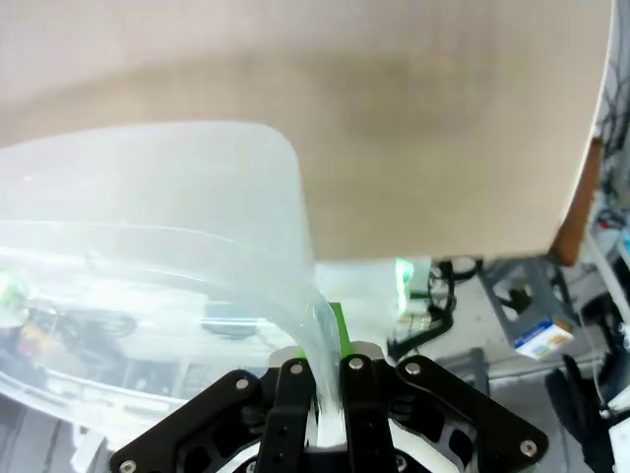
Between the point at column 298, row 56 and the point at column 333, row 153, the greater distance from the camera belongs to the point at column 333, row 153.
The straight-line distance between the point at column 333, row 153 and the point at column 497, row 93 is 4.7 inches.
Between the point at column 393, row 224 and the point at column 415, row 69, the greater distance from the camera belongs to the point at column 393, row 224.
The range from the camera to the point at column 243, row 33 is 7.1 inches.
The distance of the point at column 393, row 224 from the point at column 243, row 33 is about 7.0 inches.
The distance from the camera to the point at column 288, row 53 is 7.5 inches.
